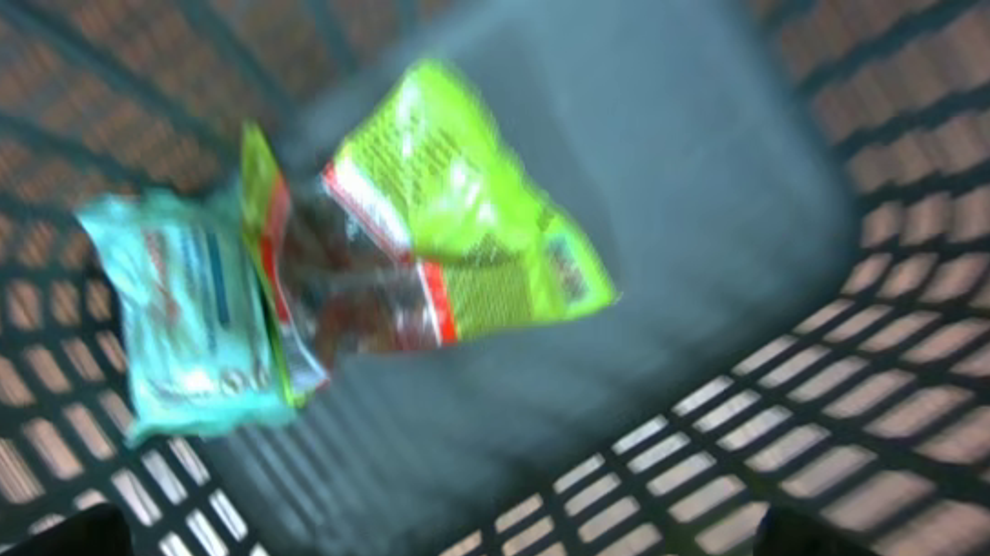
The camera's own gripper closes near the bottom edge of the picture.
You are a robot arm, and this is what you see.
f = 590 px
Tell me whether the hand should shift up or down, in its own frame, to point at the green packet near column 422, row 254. down
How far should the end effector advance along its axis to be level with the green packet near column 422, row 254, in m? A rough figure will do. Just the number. 0.20
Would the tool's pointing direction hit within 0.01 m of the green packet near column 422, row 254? no
